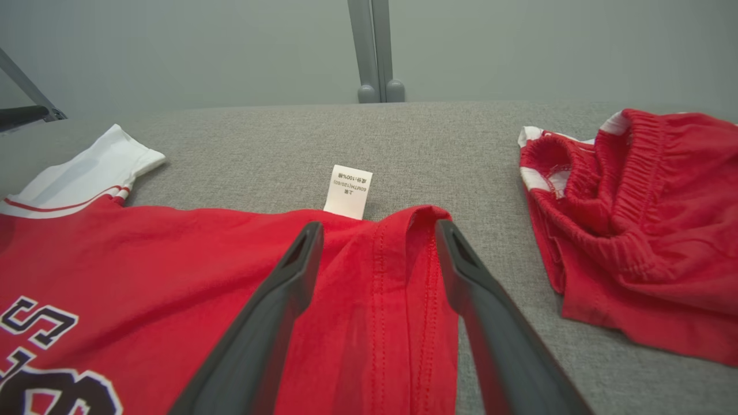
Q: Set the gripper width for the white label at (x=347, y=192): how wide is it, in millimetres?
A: 24 millimetres, roughly.
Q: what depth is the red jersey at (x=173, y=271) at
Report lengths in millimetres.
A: 166 millimetres, roughly.
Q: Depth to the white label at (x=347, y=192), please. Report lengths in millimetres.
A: 175 millimetres or so.
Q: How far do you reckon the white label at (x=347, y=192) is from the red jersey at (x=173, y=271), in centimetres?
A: About 11.4 centimetres.
